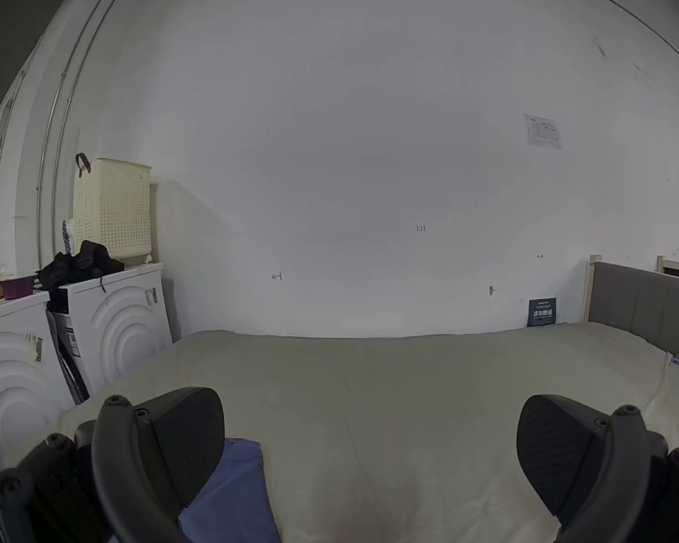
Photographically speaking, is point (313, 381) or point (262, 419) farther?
point (313, 381)

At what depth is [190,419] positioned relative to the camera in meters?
0.067

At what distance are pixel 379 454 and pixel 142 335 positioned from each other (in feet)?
3.621

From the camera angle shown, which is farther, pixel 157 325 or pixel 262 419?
pixel 157 325

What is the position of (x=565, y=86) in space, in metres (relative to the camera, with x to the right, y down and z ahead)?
(1.221, -1.060, 0.879)

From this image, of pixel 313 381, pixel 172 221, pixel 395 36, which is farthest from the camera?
pixel 172 221

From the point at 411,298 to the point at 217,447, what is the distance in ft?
3.740

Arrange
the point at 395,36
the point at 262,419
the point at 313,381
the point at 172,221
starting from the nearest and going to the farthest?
the point at 262,419 < the point at 313,381 < the point at 395,36 < the point at 172,221

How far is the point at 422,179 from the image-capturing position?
1077 mm

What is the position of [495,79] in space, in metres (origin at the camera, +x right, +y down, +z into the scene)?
(0.739, -0.967, 0.949)

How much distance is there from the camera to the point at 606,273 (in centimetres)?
83.7

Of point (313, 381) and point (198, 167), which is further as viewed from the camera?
point (198, 167)

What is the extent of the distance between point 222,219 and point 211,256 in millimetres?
186

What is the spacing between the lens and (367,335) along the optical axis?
3.945 feet

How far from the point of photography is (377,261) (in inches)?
45.29

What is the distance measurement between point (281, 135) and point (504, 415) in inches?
52.52

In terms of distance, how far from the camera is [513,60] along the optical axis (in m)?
0.908

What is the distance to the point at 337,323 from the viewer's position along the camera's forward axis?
121.1 centimetres

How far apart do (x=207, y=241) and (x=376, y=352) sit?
0.950m

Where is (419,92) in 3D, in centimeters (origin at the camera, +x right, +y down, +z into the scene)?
(34.1, -82.5, 101.6)

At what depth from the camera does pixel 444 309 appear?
3.752ft

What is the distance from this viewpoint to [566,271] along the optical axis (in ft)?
3.409

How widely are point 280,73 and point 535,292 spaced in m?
1.664
